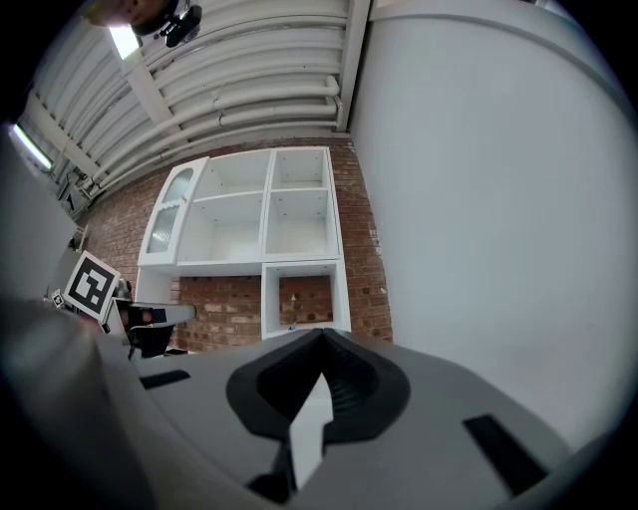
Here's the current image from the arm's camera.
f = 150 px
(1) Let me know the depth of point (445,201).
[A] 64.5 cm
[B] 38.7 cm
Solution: [B]
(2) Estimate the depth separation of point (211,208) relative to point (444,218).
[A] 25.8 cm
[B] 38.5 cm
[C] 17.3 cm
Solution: [A]
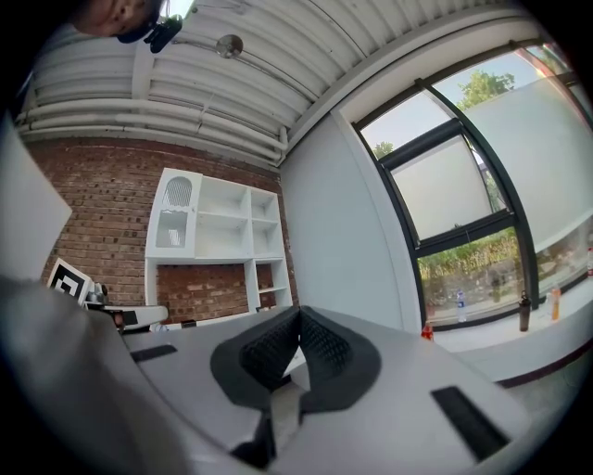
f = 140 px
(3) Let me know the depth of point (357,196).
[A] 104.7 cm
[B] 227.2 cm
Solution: [A]
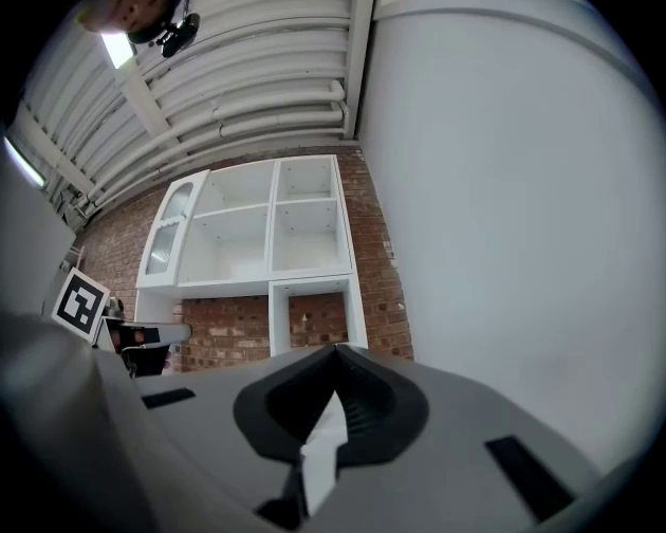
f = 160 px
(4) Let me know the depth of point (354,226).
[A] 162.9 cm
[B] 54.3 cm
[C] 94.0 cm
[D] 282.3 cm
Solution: [C]
